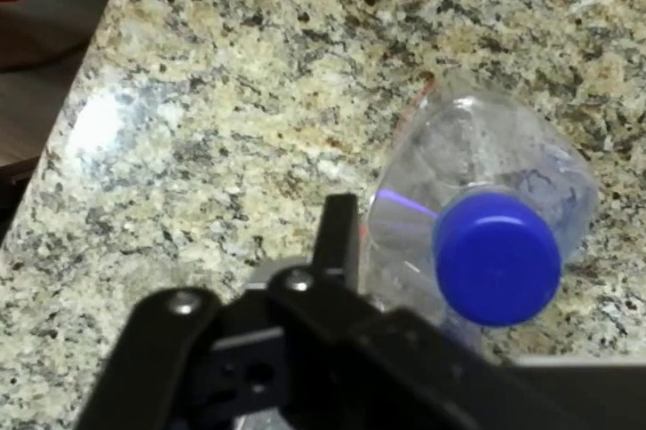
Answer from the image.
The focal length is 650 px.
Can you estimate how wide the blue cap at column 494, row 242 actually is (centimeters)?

I'd say 2.9 centimeters.

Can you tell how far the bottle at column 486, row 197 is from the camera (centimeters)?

16.0 centimeters from the camera.

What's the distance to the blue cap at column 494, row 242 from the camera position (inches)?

5.9 inches from the camera.

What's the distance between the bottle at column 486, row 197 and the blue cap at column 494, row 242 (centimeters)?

It's about 1.4 centimeters.

